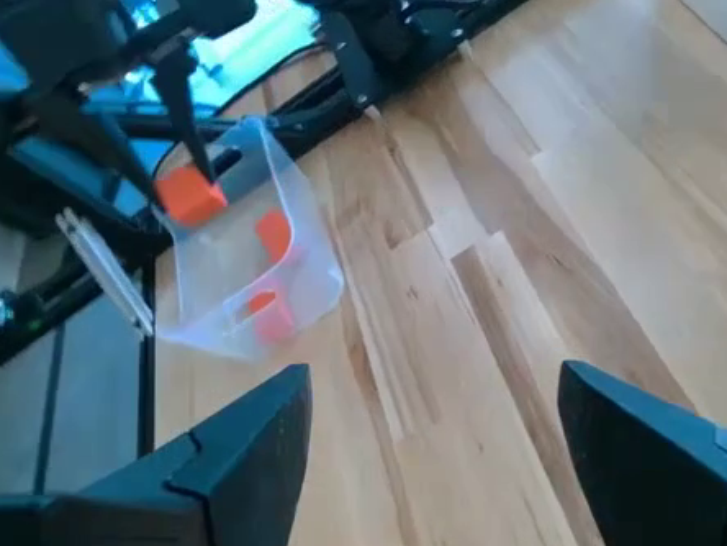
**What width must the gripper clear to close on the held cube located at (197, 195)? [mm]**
Around 34 mm across.

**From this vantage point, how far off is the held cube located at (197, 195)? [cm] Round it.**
It's 34 cm away.

